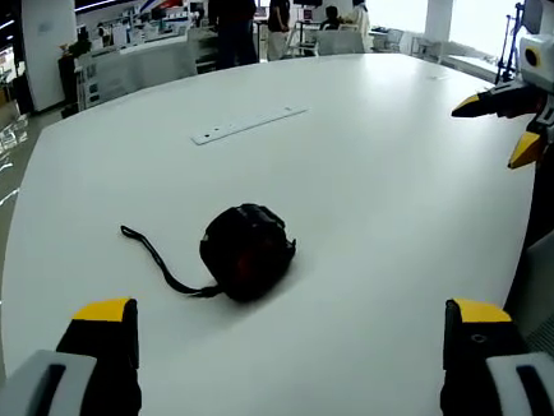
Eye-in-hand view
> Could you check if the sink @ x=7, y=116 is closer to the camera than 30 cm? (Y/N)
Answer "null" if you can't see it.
null
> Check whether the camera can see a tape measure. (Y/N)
Y
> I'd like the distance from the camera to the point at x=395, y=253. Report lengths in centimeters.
Approximately 30.9 cm.
